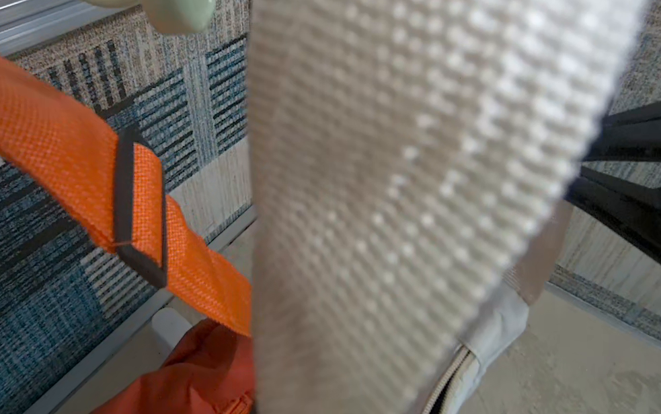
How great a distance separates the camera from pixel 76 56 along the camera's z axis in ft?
1.189

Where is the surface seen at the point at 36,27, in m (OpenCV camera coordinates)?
(-0.194, -0.110, 0.271)

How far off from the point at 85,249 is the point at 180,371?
230 mm

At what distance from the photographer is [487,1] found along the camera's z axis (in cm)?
4.5

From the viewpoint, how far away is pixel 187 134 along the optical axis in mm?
521

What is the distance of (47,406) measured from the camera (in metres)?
0.477

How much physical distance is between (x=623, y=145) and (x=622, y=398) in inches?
17.86

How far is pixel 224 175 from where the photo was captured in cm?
61.4

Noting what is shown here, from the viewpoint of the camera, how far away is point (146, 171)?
138 mm

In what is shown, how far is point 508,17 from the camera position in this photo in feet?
0.147

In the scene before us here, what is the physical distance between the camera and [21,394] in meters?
0.464

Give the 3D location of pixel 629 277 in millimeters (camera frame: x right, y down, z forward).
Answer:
(383, 81, 637)

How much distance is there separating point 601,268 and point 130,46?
0.641 m

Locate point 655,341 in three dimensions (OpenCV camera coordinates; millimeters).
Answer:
(383, 146, 595)

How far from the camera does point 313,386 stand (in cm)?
6.9
